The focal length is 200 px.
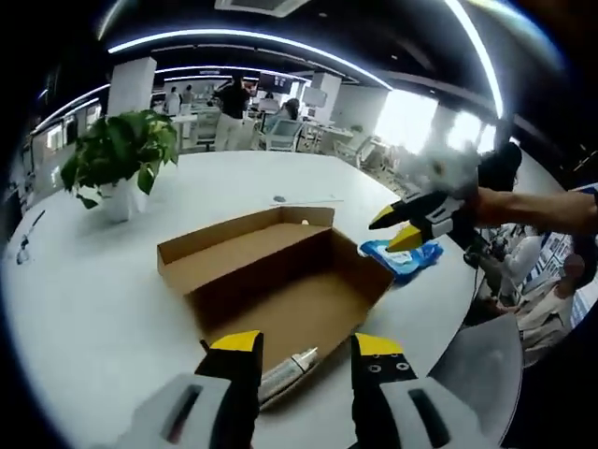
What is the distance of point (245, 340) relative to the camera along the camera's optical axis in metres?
0.09

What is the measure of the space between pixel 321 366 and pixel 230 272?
18.7cm

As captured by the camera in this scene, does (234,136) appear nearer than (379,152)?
Yes

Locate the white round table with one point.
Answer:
(93, 280)

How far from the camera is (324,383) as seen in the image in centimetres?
22.7

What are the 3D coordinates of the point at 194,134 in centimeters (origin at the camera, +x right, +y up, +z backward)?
(-163.2, 157.5, -217.2)

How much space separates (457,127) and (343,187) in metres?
3.90

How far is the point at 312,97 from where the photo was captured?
273.5cm

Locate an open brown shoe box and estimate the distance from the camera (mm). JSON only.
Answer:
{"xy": [280, 276], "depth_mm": 335}

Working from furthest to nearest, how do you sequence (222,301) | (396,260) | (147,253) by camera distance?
(396,260)
(147,253)
(222,301)

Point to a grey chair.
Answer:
[486,374]

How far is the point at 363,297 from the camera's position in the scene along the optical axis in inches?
14.13

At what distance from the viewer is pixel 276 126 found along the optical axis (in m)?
2.17

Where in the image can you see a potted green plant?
(121,159)

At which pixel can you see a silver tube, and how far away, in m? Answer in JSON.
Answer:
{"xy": [288, 367], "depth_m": 0.212}

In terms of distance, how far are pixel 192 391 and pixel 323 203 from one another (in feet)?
2.08

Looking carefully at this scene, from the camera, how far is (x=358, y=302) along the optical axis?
1.152ft

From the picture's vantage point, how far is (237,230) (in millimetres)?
398

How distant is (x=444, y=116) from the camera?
2670 mm

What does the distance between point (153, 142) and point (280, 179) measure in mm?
490

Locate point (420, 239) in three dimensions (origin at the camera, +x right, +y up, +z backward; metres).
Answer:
(0.145, 0.004, -0.225)

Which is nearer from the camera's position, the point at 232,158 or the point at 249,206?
the point at 249,206
